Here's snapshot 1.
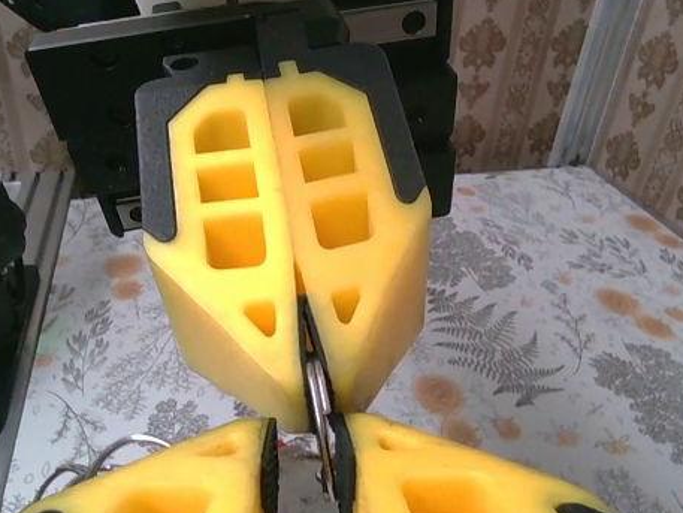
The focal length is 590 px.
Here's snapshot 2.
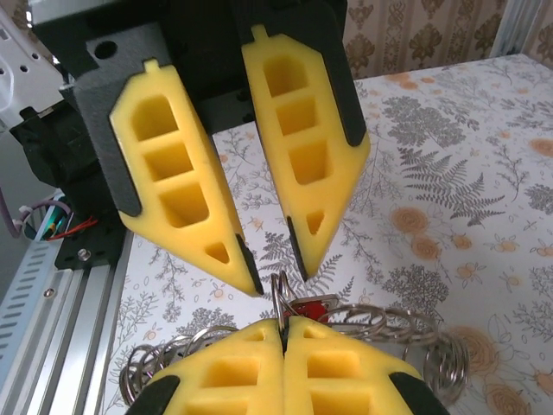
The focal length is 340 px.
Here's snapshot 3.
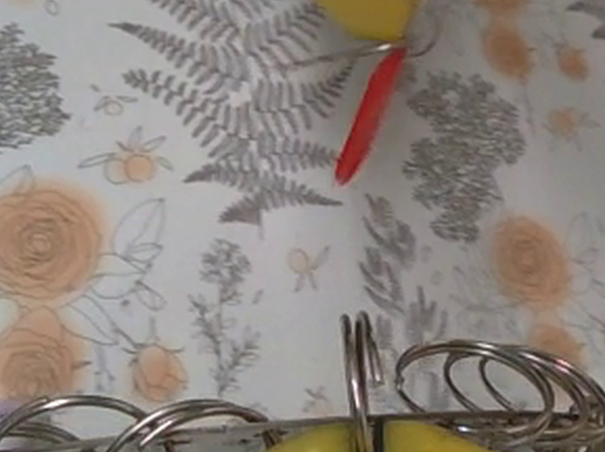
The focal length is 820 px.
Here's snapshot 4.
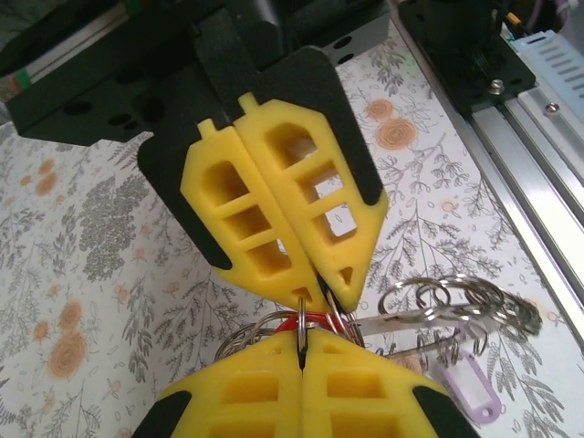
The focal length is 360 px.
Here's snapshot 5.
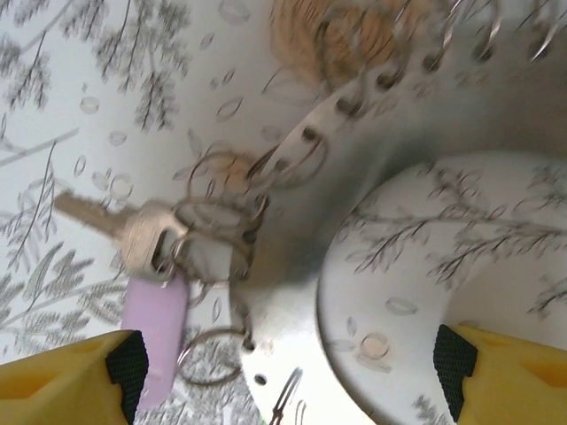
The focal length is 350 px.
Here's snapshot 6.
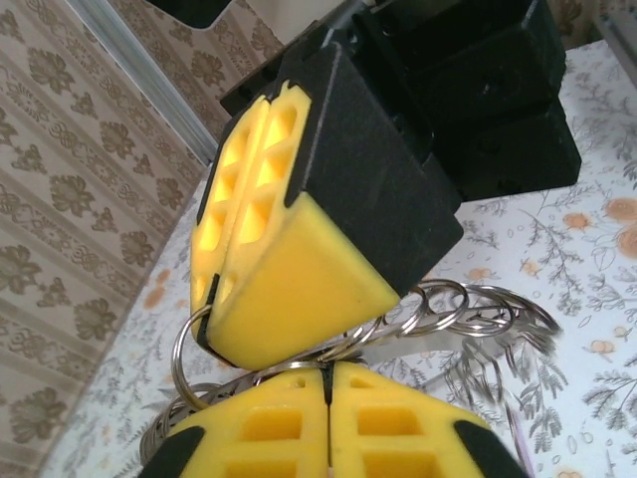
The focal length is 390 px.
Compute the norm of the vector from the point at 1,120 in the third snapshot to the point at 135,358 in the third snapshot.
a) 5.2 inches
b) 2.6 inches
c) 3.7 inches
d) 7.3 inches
c)

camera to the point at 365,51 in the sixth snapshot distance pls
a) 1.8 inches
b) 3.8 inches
b)

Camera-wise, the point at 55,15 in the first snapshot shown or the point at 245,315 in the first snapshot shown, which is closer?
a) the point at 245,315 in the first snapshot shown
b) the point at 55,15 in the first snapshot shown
a)

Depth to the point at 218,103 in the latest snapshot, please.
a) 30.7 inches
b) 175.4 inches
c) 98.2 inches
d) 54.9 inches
a)

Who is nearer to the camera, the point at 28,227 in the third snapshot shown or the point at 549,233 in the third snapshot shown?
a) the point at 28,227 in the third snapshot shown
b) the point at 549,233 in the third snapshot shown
a)

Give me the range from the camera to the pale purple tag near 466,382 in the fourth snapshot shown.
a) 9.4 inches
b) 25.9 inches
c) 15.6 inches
a)

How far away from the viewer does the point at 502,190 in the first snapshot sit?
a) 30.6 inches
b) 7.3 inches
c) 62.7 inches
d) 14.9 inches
a)

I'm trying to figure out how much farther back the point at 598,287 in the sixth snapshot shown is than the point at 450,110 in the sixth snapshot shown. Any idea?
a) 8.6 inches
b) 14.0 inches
a)

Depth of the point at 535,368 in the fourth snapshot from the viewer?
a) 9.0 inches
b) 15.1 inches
a)

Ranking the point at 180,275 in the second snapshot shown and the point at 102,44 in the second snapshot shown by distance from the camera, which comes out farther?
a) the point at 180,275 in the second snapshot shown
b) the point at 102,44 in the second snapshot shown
a)

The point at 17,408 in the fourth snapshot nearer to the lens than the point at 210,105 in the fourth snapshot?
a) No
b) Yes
a)

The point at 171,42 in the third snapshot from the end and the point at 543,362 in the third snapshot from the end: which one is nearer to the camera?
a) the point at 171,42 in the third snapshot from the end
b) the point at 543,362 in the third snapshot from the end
a)

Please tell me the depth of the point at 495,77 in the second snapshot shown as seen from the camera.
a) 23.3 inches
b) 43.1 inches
a)

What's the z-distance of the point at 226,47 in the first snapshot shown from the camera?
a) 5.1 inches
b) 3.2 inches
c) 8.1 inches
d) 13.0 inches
a)

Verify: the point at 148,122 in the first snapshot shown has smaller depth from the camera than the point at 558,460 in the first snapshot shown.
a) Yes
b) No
a)

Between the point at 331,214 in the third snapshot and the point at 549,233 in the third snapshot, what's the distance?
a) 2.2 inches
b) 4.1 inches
b)

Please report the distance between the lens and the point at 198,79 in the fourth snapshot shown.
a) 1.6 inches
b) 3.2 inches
b)

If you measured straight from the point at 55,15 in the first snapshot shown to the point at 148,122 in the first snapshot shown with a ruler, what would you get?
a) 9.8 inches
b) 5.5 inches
b)

